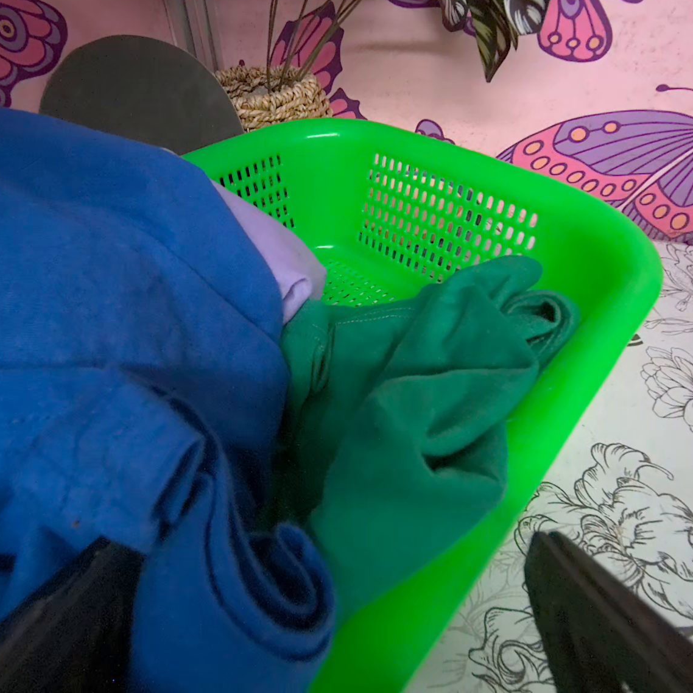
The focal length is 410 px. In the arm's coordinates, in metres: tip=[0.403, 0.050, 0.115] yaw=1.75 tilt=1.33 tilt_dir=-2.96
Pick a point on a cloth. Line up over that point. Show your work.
Cloth: at (35, 351)
Where the gripper would land: (340, 670)
Offset right in the image ≈ -0.076 m
Offset up in the image ≈ 0.035 m
Image right, in the arm's axes = (cos(yaw), sin(yaw)) = (cos(1.75), sin(1.75)) = (-0.178, 0.984)
Image up, in the arm's axes = (-sin(yaw), cos(yaw)) = (-0.984, -0.178)
Move = offset right × image right + offset up × image up = -0.076 × (-0.178, 0.984) + 0.035 × (-0.984, -0.178) = (-0.021, -0.081) m
Goal = tip + move = (0.403, 0.050) + (-0.021, -0.081) = (0.382, -0.031) m
Length of the move = √((-0.021)² + (-0.081)²) = 0.084 m
Already lined up (within 0.02 m)? 0.084 ≥ 0.02, so no
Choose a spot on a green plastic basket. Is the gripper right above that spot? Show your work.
Green plastic basket: at (401, 207)
Where the gripper would land: (340, 670)
Offset right in the image ≈ 0.050 m
Offset up in the image ≈ 0.257 m
Image right, in the arm's axes = (cos(yaw), sin(yaw)) = (cos(1.75), sin(1.75)) = (-0.178, 0.984)
Image up, in the arm's axes = (-sin(yaw), cos(yaw)) = (-0.984, -0.178)
Move = offset right × image right + offset up × image up = 0.050 × (-0.178, 0.984) + 0.257 × (-0.984, -0.178) = (-0.262, 0.003) m
Goal = tip + move = (0.403, 0.050) + (-0.262, 0.003) = (0.141, 0.053) m
Length of the move = √((-0.262)² + 0.003²) = 0.262 m
Lined up (within 0.02 m)? 0.262 ≥ 0.02, so no
